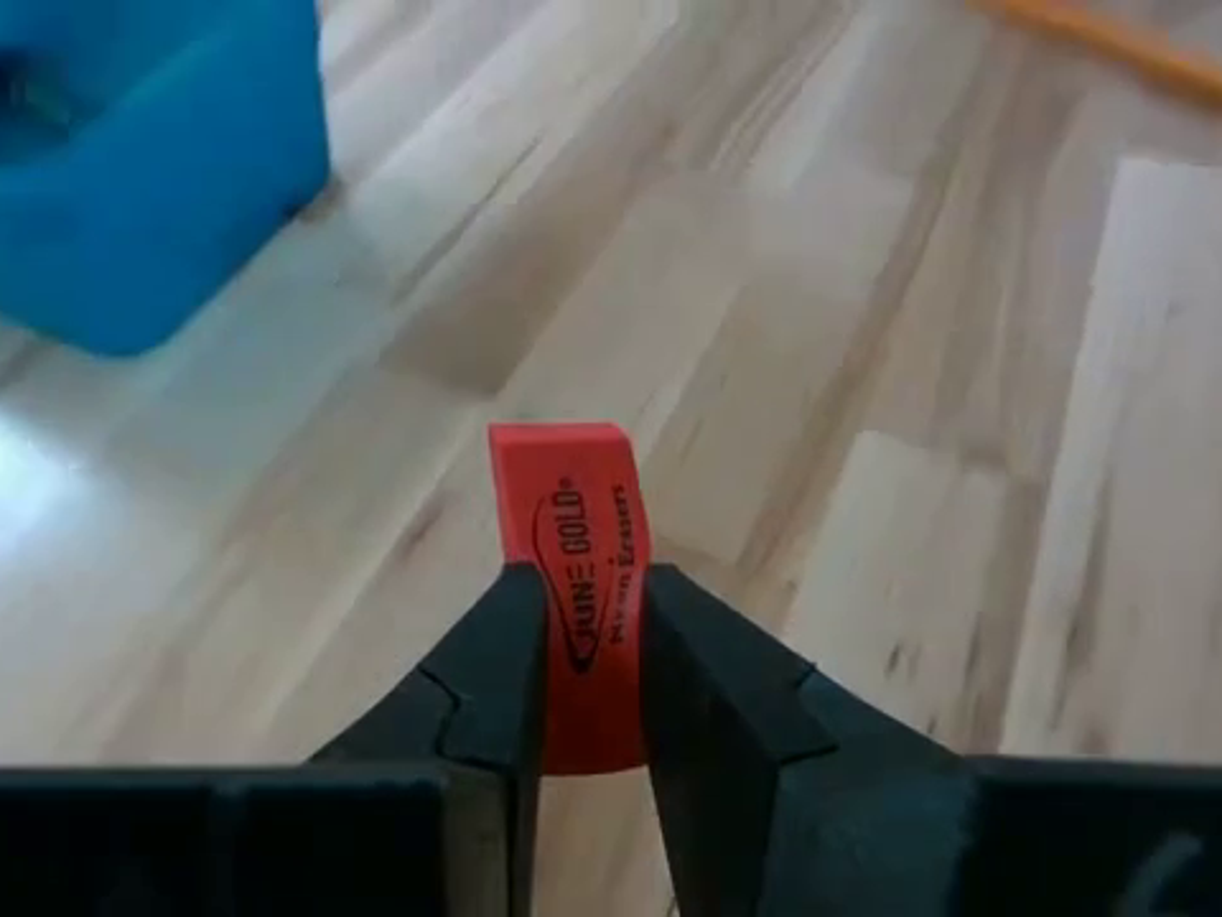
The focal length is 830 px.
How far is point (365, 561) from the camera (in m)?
0.196
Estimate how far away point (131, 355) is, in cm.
24.4
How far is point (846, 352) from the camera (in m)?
0.221
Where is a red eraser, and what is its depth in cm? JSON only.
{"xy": [568, 551], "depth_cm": 11.0}
